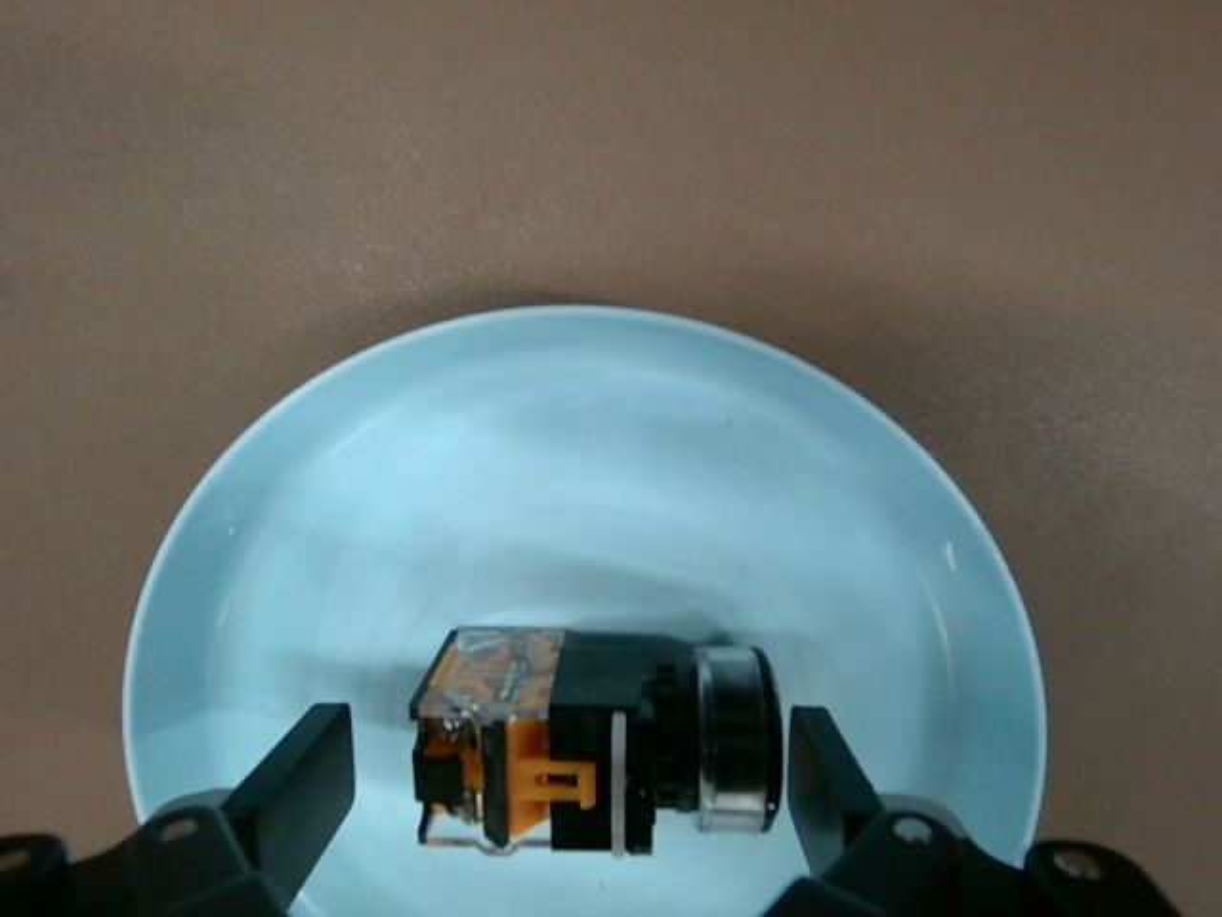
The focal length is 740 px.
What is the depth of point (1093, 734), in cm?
16.7
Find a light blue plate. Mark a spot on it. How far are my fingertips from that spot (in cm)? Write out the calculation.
Where the fingertips would meet: pixel (570, 746), depth ≈ 16.4 cm
Light blue plate: pixel (575, 467), depth ≈ 15.1 cm
Ahead = object depth − fingertip depth = 15.1 − 16.4 = -1.3 cm
Right of the fingertips ≈ 0.2 cm
Down from the fingertips ≈ -6.2 cm
Total distance = √(ahead² + right² + down²) = √((-1.3)² + 0.2² + (-6.2)²) = 6.3 cm
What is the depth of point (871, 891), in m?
0.088
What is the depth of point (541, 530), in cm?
15.5
